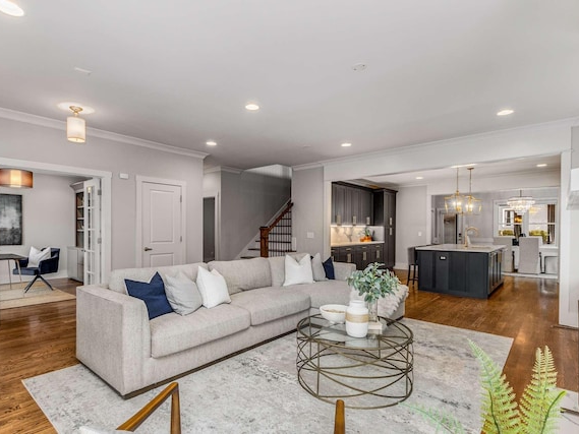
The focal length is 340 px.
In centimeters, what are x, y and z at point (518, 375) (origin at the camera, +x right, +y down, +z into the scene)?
(199, 138, 303)

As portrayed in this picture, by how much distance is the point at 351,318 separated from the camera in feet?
9.00

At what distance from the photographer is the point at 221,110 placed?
3.98 metres

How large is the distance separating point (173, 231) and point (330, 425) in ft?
14.4

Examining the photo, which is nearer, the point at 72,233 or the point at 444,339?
the point at 444,339

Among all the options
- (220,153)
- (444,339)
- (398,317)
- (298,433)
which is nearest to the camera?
(298,433)

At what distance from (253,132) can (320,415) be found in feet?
12.2

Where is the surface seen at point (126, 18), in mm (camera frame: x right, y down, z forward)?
(-1083, -1319, 2235)

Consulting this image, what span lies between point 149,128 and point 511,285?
8.04 meters

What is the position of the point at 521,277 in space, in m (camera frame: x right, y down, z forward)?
(5.87, 1.55, 8.82)

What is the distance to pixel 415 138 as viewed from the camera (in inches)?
207

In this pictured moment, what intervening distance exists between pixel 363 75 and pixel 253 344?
2.81 m

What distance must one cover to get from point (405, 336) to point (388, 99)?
2.41m

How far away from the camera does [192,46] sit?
258cm

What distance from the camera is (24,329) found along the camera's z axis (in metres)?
4.10

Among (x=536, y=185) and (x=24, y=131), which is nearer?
(x=24, y=131)

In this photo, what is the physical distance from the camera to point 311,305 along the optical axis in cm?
419

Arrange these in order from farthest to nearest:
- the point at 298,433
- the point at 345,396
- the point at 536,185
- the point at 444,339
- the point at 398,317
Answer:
the point at 536,185 > the point at 398,317 > the point at 444,339 > the point at 345,396 > the point at 298,433

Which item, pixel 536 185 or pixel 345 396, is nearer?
pixel 345 396

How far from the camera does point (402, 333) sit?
2802 mm

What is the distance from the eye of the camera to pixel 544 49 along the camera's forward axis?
2.66 meters

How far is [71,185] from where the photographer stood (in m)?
8.04

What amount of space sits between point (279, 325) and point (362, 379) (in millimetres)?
1157
